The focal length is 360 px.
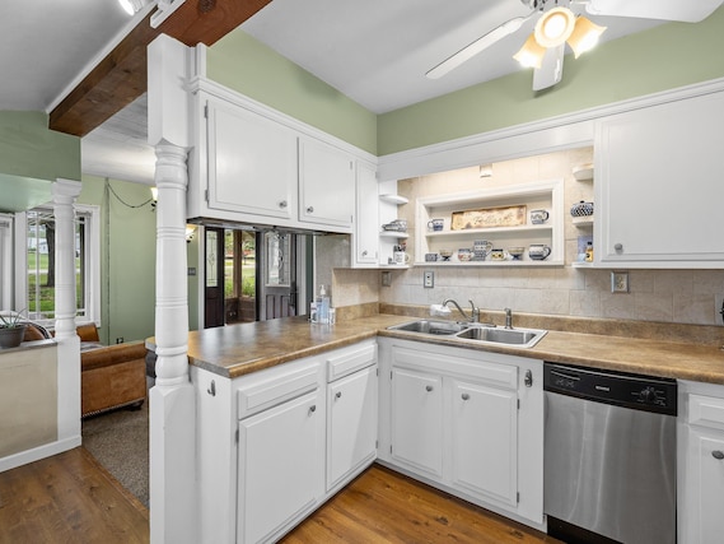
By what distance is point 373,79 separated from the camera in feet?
8.27

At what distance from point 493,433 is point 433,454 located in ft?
1.37

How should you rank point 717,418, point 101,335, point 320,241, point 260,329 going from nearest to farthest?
point 717,418 < point 260,329 < point 320,241 < point 101,335

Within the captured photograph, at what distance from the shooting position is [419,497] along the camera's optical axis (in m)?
2.21

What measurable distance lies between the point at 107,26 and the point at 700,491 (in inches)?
135

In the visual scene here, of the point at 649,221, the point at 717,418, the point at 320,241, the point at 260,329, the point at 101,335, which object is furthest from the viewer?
the point at 101,335

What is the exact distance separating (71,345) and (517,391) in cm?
325

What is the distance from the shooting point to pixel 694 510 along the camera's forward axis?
1.59m

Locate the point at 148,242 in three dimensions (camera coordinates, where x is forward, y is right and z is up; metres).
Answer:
(5.28, -3.24, 0.44)

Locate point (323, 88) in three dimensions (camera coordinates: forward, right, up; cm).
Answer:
(251, -27, 129)

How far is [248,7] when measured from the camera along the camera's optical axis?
1434mm

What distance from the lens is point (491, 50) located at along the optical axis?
7.30ft

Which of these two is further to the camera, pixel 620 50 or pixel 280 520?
pixel 620 50

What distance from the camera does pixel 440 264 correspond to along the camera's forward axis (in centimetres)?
292

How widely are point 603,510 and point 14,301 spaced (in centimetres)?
575

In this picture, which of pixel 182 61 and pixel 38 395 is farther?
pixel 38 395

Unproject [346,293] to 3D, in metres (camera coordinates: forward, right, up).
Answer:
(2.98, -0.13, -0.18)

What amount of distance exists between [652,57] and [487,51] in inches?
34.3

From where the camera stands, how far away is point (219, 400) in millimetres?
1573

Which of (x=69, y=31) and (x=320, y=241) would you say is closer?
(x=69, y=31)

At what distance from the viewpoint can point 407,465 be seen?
92.8 inches

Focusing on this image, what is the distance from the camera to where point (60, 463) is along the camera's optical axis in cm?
251

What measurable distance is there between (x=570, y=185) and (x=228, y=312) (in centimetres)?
468
